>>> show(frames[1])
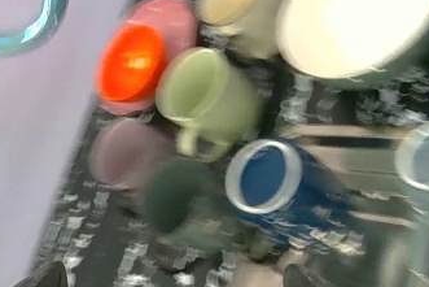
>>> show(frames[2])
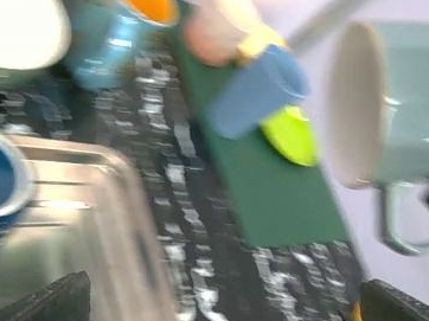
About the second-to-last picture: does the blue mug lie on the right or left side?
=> Right.
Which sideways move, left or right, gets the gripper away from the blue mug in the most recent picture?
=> Right.
